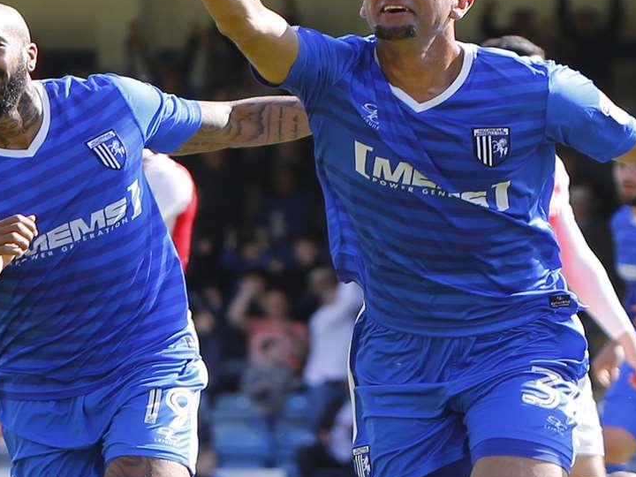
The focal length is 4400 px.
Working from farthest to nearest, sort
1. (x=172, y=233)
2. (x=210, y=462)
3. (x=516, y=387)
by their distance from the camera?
(x=210, y=462), (x=172, y=233), (x=516, y=387)

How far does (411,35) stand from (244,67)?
126 ft

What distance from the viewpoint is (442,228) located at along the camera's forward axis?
11778 millimetres

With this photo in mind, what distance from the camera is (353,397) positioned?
488 inches

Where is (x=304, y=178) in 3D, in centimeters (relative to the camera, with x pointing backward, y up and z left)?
(-4739, 64, 15)

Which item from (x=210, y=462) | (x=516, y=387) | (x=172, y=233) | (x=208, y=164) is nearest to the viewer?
(x=516, y=387)

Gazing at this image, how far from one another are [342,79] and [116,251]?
132 centimetres

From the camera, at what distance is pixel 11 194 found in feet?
41.0

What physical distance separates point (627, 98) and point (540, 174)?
127 ft

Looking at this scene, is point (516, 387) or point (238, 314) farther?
point (238, 314)

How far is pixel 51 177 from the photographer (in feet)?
41.3

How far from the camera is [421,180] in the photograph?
460 inches

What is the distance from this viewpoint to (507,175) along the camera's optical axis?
1179cm

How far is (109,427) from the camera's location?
12.4 metres

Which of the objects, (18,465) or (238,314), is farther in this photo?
(238,314)

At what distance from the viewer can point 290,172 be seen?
1830 inches

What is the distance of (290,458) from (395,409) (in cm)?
2894

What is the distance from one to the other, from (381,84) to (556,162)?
1360 millimetres

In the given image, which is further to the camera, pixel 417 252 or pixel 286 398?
pixel 286 398

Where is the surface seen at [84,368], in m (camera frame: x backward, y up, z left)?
(-12.62, -0.37, 0.67)

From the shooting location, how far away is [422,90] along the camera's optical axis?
38.6ft

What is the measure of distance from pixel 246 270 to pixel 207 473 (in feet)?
24.5

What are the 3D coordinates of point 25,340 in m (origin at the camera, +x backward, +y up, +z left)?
(-12.73, -0.29, 0.85)
